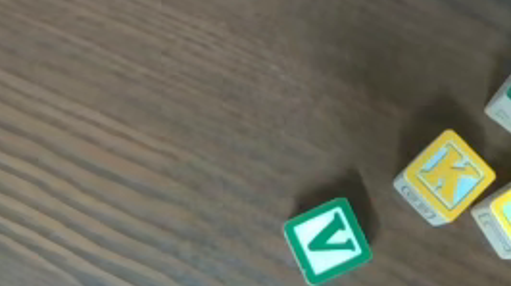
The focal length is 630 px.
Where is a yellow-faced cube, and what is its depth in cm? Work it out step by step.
Location: (444, 179)
Endpoints: (415, 208), (471, 152)
Apparent span = sqrt((471 - 415)^2 + (208 - 152)^2) = 79 px
Physical span: about 3.4 cm
Distance = focal length * physical span / apparent span = 630 * 3.4 / 79 = 27.1 cm
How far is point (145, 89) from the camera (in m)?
0.304
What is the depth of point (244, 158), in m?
0.302
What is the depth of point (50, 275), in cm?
29.9
